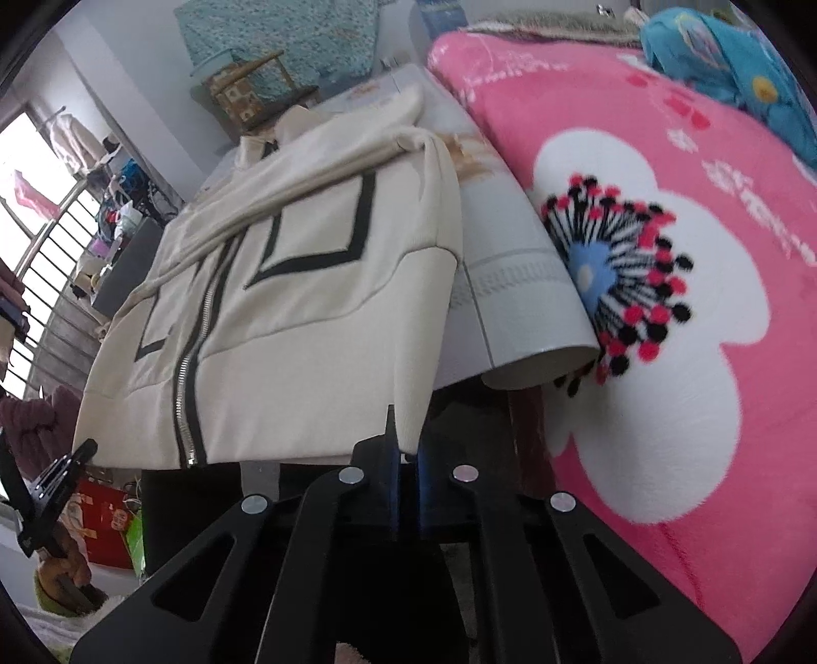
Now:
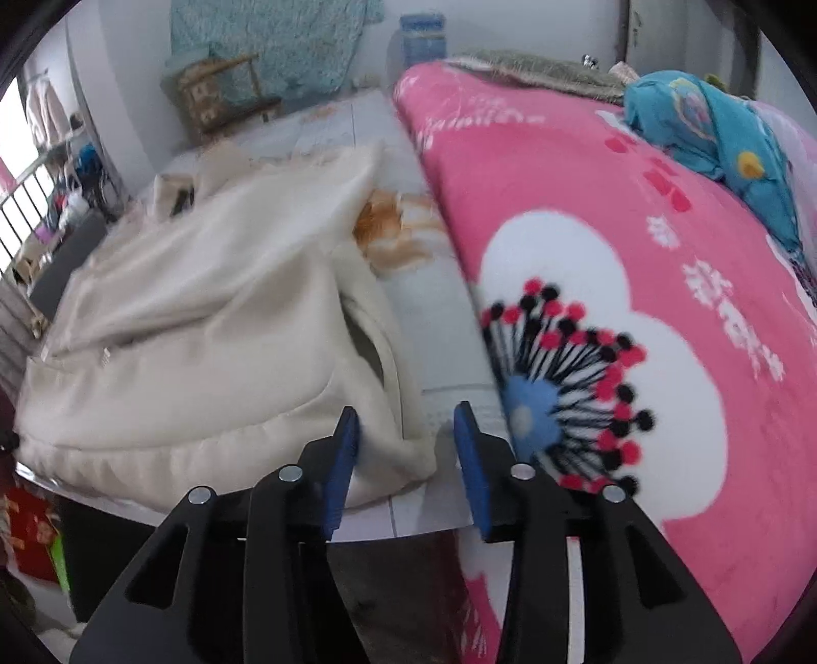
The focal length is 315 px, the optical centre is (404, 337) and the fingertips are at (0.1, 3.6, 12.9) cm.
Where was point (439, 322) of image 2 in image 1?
[506, 211]
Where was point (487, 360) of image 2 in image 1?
[549, 238]
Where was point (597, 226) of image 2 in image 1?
[623, 137]
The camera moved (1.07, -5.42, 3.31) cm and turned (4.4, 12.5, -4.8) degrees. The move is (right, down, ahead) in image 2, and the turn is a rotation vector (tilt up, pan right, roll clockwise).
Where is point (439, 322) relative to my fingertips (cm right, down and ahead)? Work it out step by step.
Same point in image 1: (506, 211)
Lens distortion: too large to triangulate
Estimated depth ~ 16.9 cm
Right of the camera = (x - centre x) * depth / focal length = (439 - 404) * 16.9 / 315 = 1.9 cm
Down from the camera = (y - centre y) * depth / focal length = (322 - 337) * 16.9 / 315 = -0.8 cm
Offset = (right, down, depth) - fingertips = (1.9, -0.8, 16.9) - (0.1, 3.6, 12.9) = (1.8, -4.4, 4.0) cm
Between the fingers? no
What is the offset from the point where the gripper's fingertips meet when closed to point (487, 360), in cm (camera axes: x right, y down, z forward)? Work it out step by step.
Same point in image 1: (549, 238)
Lens distortion: too large to triangulate
Estimated depth ~ 16.4 cm
Right of the camera = (x - centre x) * depth / focal length = (487 - 404) * 16.4 / 315 = 4.3 cm
Down from the camera = (y - centre y) * depth / focal length = (360 - 337) * 16.4 / 315 = 1.2 cm
Offset = (right, down, depth) - fingertips = (4.3, 1.2, 16.4) - (0.1, 3.6, 12.9) = (4.2, -2.4, 3.5) cm
Between the fingers? no
